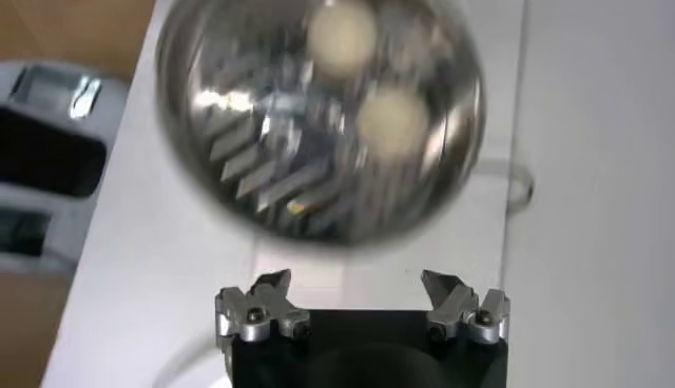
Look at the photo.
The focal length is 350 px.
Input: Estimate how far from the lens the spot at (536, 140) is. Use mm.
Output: 567 millimetres.
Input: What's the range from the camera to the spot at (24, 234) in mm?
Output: 869 millimetres.
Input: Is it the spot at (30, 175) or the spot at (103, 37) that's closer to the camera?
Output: The spot at (30, 175).
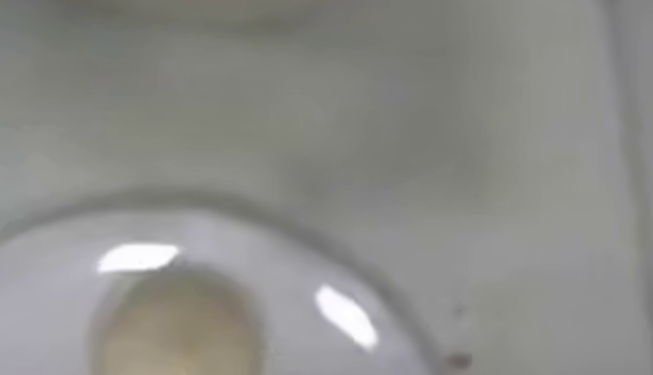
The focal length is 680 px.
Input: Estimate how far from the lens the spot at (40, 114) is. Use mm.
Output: 358 millimetres.
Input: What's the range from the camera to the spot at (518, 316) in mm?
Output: 385 millimetres.
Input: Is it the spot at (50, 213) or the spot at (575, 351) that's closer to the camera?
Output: The spot at (50, 213).
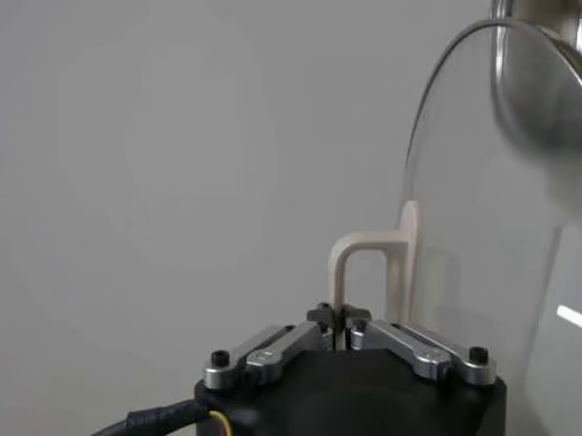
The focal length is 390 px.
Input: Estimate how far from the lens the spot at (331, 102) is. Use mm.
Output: 546 millimetres.
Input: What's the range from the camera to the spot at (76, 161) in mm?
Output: 626 millimetres.
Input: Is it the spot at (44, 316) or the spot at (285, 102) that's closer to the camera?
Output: The spot at (285, 102).
